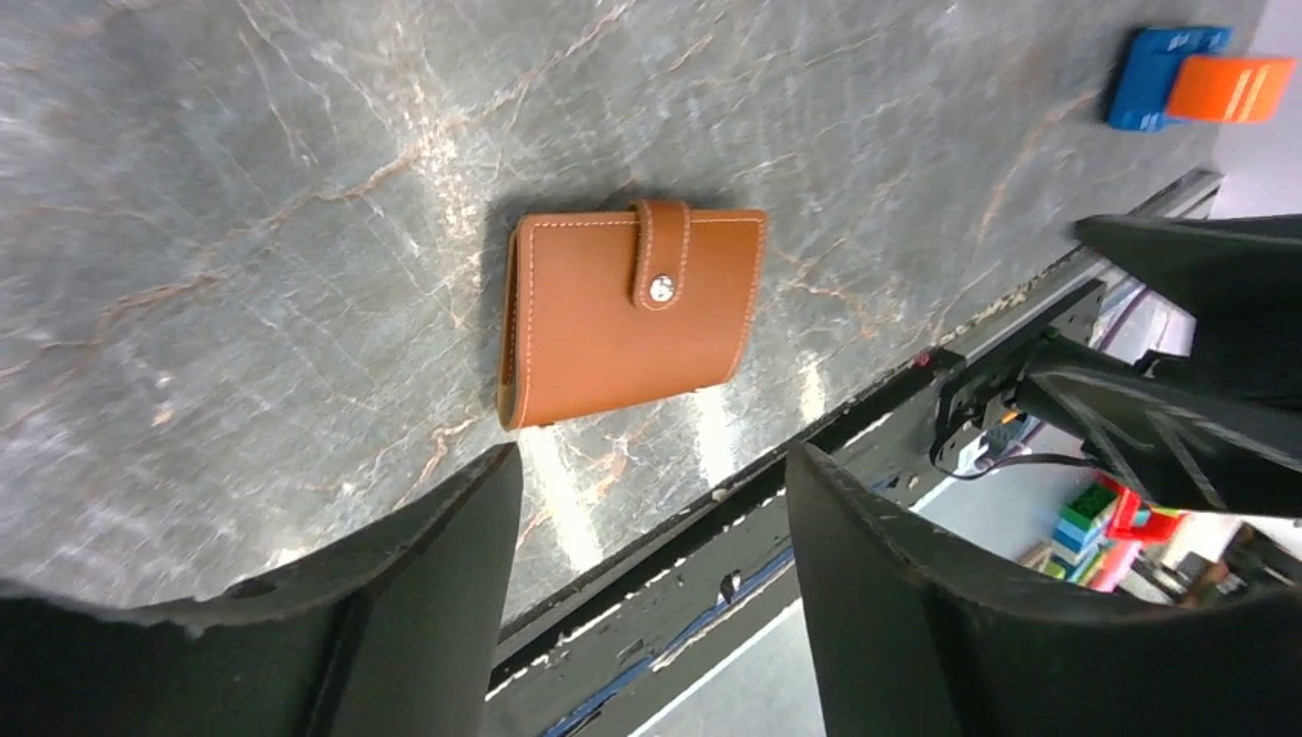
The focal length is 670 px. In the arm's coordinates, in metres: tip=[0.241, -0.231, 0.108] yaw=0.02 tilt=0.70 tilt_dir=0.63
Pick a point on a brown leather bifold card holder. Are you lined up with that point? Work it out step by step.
Brown leather bifold card holder: at (630, 283)
Going straight down, the gripper lands at: (482, 307)
Error right in the picture ≈ 0.048 m
Error up in the picture ≈ 0.003 m
Picture right, in the arm's axes = (cos(yaw), sin(yaw)) = (cos(0.02), sin(0.02)) = (1.000, 0.020)
Picture up, in the arm's axes = (-sin(yaw), cos(yaw)) = (-0.020, 1.000)
Move = error right × picture right + error up × picture up = 0.048 × (1.000, 0.020) + 0.003 × (-0.020, 1.000) = (0.048, 0.004) m
Target = tip + move = (0.241, -0.231) + (0.048, 0.004) = (0.289, -0.227) m
Length of the move = √(0.048² + 0.004²) = 0.048 m
Lined up (within 0.02 m)? 0.048 ≥ 0.02, so no
